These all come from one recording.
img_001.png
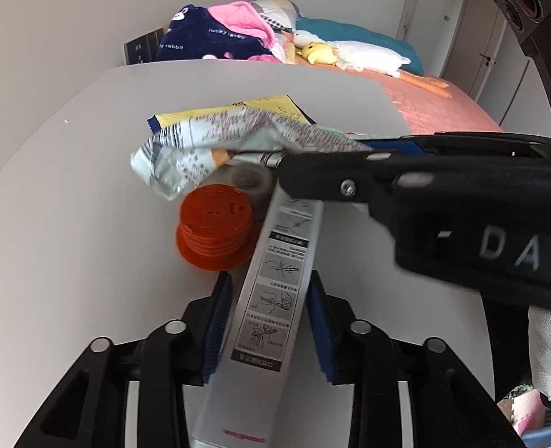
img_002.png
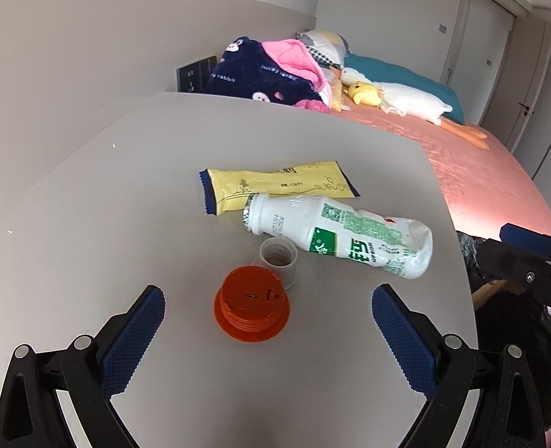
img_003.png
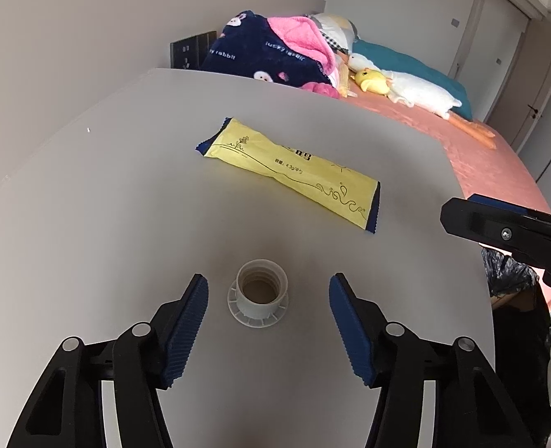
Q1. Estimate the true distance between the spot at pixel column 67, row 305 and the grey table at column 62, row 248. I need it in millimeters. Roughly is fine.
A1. ~45 mm

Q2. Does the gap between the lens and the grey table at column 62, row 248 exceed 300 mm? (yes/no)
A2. No

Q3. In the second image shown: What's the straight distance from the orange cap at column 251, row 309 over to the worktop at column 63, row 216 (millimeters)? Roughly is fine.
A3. ~216 mm

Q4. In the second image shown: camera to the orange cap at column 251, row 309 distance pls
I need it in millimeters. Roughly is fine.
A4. ~127 mm

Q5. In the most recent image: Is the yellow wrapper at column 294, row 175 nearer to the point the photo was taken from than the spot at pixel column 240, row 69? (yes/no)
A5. Yes

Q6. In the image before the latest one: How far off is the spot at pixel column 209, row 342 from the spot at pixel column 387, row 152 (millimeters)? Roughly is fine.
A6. ~323 mm

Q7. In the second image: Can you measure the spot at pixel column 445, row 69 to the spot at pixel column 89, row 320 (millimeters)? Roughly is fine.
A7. ~3410 mm

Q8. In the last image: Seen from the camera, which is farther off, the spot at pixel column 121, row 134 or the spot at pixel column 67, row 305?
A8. The spot at pixel column 121, row 134

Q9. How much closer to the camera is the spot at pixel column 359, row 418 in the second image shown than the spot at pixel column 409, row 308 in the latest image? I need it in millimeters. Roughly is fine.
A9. 31 mm

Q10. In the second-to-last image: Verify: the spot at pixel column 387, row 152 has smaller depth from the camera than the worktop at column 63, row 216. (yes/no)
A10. No

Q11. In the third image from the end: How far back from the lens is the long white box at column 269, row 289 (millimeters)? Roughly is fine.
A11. ~102 mm

